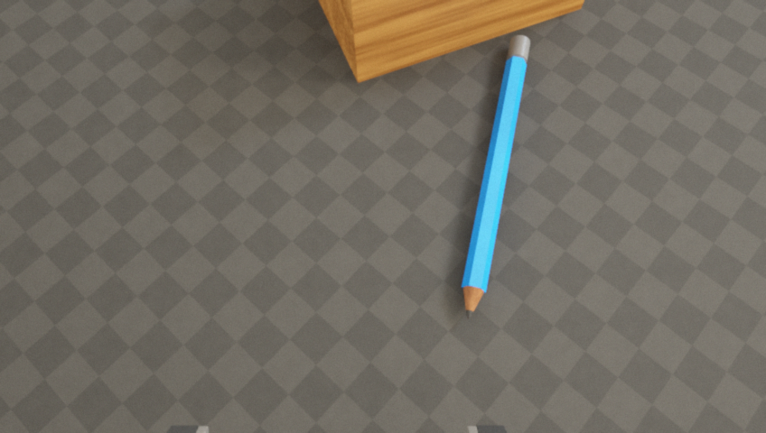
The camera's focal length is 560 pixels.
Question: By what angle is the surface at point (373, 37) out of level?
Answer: ~90 deg

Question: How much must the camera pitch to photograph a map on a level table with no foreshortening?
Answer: ~24 deg

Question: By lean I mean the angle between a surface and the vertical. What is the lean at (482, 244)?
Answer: ~90 deg

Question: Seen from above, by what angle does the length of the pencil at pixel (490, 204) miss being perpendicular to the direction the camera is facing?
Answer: ~76 deg

